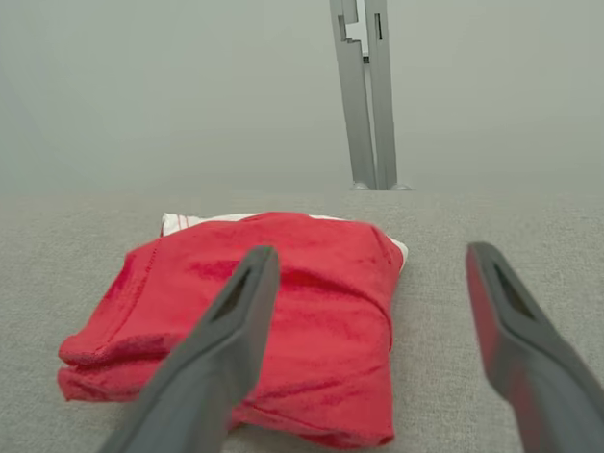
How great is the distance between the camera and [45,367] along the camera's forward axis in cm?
31.3

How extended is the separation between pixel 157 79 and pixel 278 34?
9.58 inches

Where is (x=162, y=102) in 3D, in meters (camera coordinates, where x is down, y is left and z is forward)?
(-0.218, 0.244, 0.862)

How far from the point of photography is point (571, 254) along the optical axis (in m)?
0.321

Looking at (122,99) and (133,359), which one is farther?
(122,99)

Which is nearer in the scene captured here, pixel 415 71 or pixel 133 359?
pixel 133 359

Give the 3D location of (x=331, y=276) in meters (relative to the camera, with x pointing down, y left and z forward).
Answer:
(0.026, -0.016, 0.247)

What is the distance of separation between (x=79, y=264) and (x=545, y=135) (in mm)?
616

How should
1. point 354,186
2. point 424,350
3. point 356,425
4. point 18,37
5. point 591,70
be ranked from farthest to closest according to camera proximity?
point 18,37 → point 354,186 → point 591,70 → point 424,350 → point 356,425

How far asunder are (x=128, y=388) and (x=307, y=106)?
611mm

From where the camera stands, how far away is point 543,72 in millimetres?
620

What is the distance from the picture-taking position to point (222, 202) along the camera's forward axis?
1.623 feet

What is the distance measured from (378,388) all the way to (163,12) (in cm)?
74.1

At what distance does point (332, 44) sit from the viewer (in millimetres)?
706

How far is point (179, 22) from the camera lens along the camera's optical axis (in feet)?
2.539

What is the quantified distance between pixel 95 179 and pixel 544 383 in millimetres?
1056

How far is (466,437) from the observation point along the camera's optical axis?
217 mm

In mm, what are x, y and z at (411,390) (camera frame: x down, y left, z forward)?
(86, -57, 245)

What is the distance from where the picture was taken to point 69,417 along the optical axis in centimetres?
27.5

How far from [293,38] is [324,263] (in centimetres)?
56.2

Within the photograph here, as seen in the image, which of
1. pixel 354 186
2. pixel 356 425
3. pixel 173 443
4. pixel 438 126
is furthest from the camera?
pixel 354 186

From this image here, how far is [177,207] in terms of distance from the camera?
19.75 inches

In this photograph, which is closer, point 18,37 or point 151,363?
point 151,363
